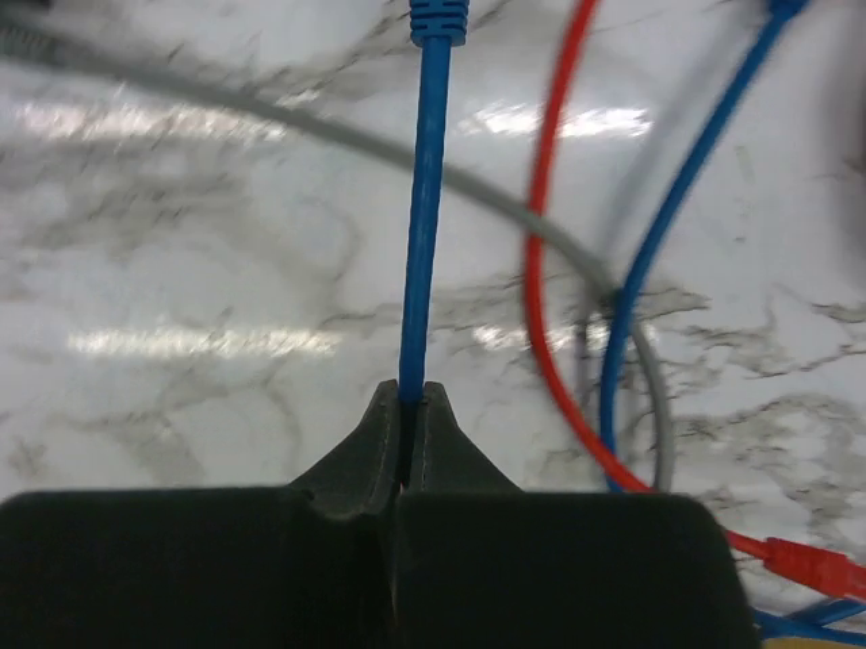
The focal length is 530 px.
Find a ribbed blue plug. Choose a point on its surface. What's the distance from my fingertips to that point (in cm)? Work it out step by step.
Where the fingertips would meet: pixel (414, 397), depth ≈ 14.9 cm
Ribbed blue plug: pixel (443, 19), depth ≈ 11.4 cm
Ahead = object depth - fingertip depth = 11.4 - 14.9 = -3.5 cm
Right of the fingertips ≈ 0.7 cm
Down from the fingertips ≈ -8.6 cm
Total distance = √(ahead² + right² + down²) = √((-3.5)² + 0.7² + (-8.6)²) = 9.3 cm
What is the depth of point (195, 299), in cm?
17.9
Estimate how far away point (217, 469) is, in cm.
19.7
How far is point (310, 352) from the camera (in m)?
0.186
